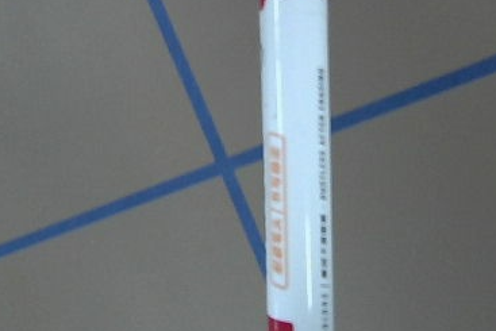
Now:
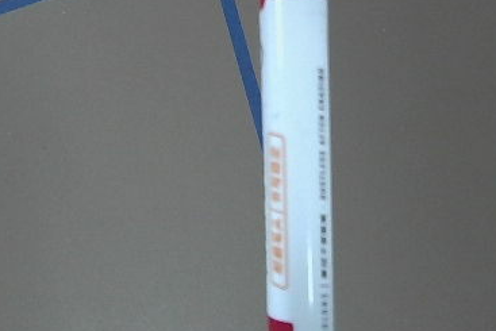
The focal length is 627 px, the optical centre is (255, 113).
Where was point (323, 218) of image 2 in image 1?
moved
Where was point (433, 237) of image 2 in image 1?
out of view
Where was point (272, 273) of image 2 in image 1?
moved
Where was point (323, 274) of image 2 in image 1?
moved
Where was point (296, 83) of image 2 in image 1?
moved
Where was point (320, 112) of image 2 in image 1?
moved
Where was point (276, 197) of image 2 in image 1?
moved
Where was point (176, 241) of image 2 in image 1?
out of view
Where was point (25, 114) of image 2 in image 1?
[77, 273]
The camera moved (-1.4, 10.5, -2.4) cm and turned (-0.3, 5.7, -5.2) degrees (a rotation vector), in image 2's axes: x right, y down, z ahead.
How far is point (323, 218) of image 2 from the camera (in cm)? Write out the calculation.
Match in image 1: it moved, so can't triangulate
Depth by eye ≈ 13.1 cm
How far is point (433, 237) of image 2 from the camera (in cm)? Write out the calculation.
Match in image 1: out of view, so can't triangulate
Depth by eye ≈ 43.7 cm
